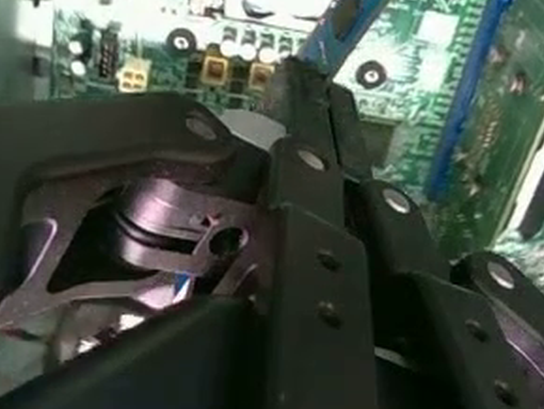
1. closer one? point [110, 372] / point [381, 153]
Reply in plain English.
Out of point [110, 372] and point [381, 153], closest to the camera is point [110, 372].
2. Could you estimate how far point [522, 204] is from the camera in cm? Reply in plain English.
The photo places point [522, 204] at a depth of 23.9 centimeters.
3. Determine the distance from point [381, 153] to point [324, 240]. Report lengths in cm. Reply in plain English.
From point [381, 153] to point [324, 240] it is 21.3 centimeters.
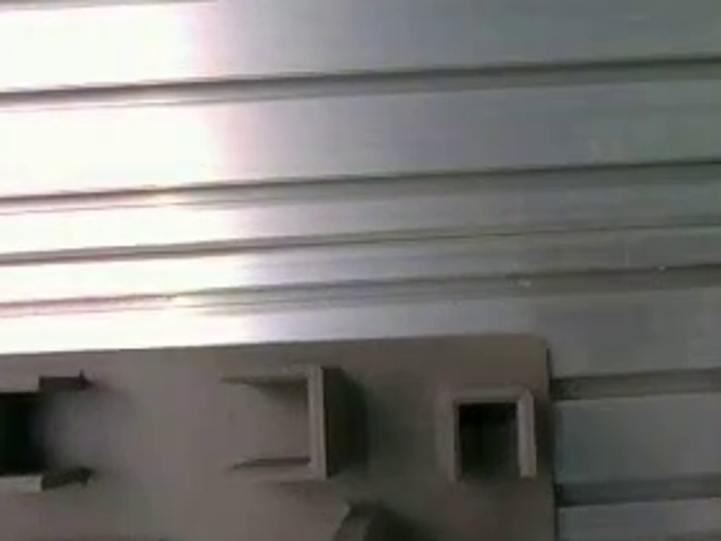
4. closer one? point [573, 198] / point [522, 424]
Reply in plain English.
Out of point [573, 198] and point [522, 424], closest to the camera is point [522, 424].
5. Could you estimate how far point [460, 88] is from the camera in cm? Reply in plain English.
The photo places point [460, 88] at a depth of 39.0 centimeters.
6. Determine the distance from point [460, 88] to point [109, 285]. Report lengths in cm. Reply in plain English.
From point [460, 88] to point [109, 285] it is 15.2 centimeters.
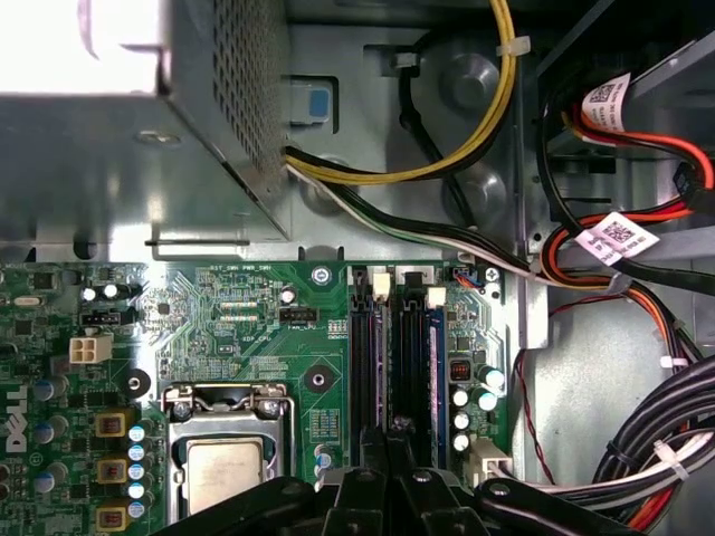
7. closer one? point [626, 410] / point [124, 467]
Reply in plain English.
Out of point [626, 410] and point [124, 467], closest to the camera is point [124, 467].
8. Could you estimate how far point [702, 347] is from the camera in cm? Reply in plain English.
The photo places point [702, 347] at a depth of 15.7 centimeters.
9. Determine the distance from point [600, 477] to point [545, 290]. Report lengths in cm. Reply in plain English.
From point [600, 477] to point [545, 290] it is 7.8 centimeters.
